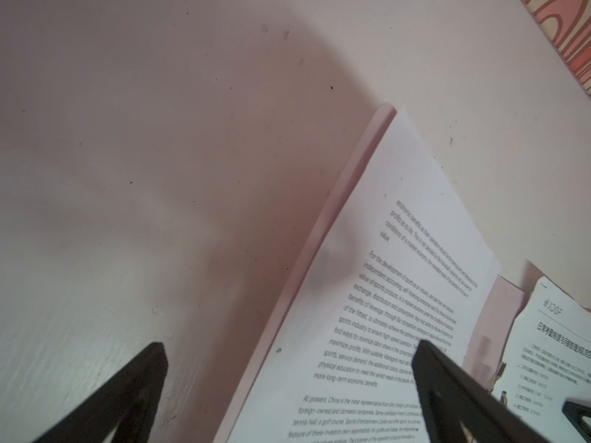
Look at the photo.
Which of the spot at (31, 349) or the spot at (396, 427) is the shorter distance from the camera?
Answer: the spot at (31, 349)
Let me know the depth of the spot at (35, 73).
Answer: 0.109 meters
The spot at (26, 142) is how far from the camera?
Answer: 0.110 meters
